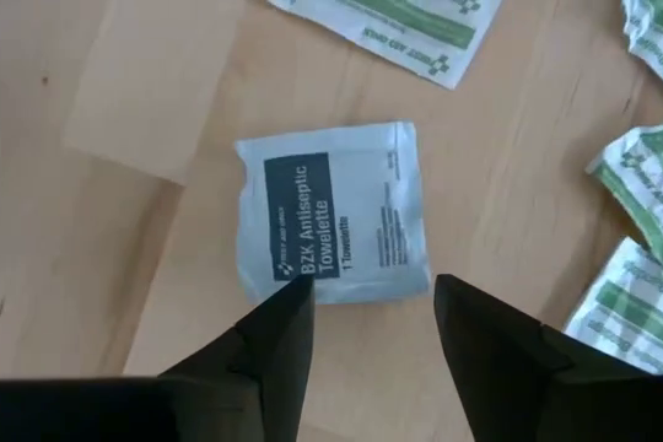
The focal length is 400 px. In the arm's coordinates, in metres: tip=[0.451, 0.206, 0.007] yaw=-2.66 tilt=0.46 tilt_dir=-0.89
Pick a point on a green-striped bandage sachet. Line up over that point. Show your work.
Green-striped bandage sachet: pixel (426, 34)
Going straight down, the gripper lands at: (380, 287)
Error right in the image ≈ 0.014 m
Error up in the image ≈ 0.075 m
Image right, in the arm's axes = (cos(yaw), sin(yaw)) = (cos(-2.66), sin(-2.66)) = (-0.886, -0.463)
Image up, in the arm's axes = (-sin(yaw), cos(yaw)) = (0.463, -0.886)
Move = error right × image right + error up × image up = 0.014 × (-0.886, -0.463) + 0.075 × (0.463, -0.886) = (0.022, -0.073) m
New position = tip + move = (0.451, 0.206) + (0.022, -0.073) = (0.473, 0.133) m
Length of the move = √(0.022² + (-0.073)²) = 0.076 m
Lined up before moving (within 0.02 m)? 0.076 ≥ 0.02, so no
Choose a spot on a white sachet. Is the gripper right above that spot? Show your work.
White sachet: pixel (330, 198)
Going straight down, the gripper lands at: (380, 287)
Error right in the image ≈ -0.013 m
Error up in the image ≈ 0.026 m
Image right, in the arm's axes = (cos(yaw), sin(yaw)) = (cos(-2.66), sin(-2.66)) = (-0.886, -0.463)
Image up, in the arm's axes = (-sin(yaw), cos(yaw)) = (0.463, -0.886)
Move = error right × image right + error up × image up = -0.013 × (-0.886, -0.463) + 0.026 × (0.463, -0.886) = (0.024, -0.017) m
New position = tip + move = (0.451, 0.206) + (0.024, -0.017) = (0.475, 0.189) m
Length of the move = √(0.024² + (-0.017)²) = 0.029 m
Lined up (within 0.02 m)? 0.029 ≥ 0.02, so no
